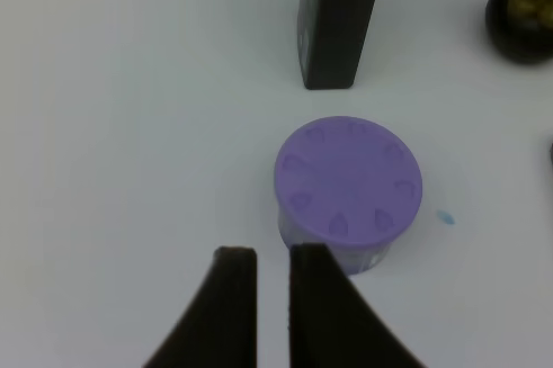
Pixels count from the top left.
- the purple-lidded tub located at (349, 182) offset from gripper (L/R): Right 46mm
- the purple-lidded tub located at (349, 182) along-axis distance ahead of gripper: 203mm
